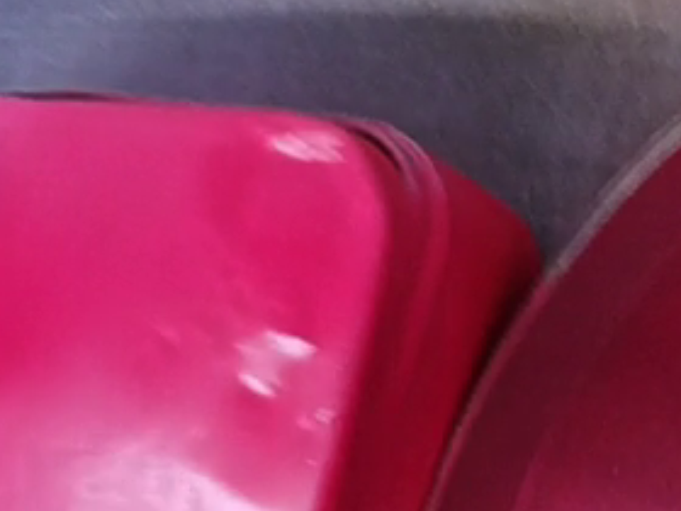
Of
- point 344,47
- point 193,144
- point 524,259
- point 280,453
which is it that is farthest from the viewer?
point 344,47

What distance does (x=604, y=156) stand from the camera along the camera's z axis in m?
0.187

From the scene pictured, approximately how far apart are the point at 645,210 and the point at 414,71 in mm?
85

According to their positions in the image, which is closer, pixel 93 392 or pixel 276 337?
pixel 276 337

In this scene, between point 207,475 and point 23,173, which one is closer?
point 207,475

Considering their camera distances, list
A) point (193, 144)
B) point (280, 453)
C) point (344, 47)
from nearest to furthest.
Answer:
point (280, 453)
point (193, 144)
point (344, 47)

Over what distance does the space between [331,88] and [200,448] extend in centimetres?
12.5

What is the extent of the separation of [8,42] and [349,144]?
0.268 meters

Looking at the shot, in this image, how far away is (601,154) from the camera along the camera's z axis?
0.187 m

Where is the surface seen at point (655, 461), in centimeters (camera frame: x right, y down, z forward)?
(6.7, 4.3, 16.2)

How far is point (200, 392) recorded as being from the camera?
0.147 metres

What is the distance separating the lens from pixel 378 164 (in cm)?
13.9

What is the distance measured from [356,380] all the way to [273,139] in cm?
4.6

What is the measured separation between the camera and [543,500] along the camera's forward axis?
17.4 cm

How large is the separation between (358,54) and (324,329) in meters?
0.120

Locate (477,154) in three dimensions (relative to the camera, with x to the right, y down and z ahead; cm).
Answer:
(3.5, -2.5, 20.5)

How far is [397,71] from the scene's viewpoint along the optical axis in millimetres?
224

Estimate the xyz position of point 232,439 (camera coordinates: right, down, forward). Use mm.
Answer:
(-19, 32, 141)

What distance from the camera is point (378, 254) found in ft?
0.440

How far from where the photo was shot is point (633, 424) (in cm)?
16.6

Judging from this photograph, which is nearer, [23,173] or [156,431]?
[156,431]

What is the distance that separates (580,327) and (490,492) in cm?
4.0

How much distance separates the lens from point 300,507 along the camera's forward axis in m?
0.133
